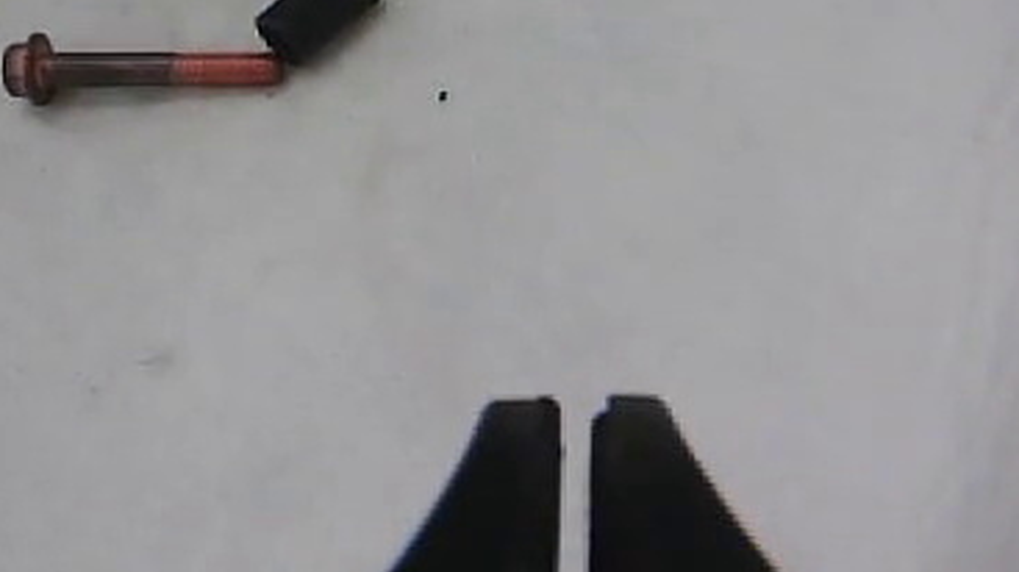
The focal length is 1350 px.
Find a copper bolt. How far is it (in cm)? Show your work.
Location: (40, 70)
Edges: (4, 69), (284, 69)
Apparent span = 284 − 4 = 280 px
Real span ≈ 7.4 cm
Depth = focal length × real span ÷ apparent span = 1350 × 7.4 ÷ 280 = 35.7 cm
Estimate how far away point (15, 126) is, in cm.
37.4
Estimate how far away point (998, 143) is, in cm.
35.5
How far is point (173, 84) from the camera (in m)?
0.376
